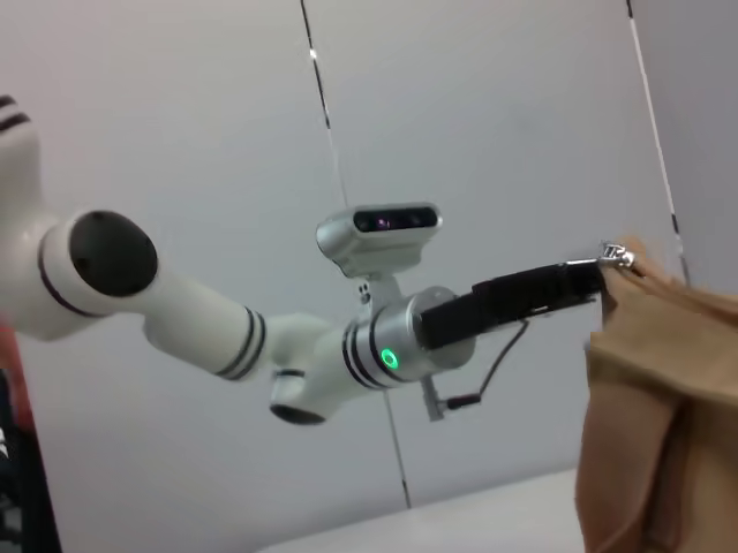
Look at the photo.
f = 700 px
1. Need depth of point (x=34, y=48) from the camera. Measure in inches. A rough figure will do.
32 inches
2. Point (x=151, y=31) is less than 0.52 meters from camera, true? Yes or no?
no
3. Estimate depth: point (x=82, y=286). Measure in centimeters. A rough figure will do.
45 centimeters
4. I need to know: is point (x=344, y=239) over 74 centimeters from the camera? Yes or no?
no
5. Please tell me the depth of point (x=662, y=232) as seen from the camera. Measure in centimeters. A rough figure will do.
87 centimeters
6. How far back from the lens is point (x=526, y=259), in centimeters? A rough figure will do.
86 centimeters
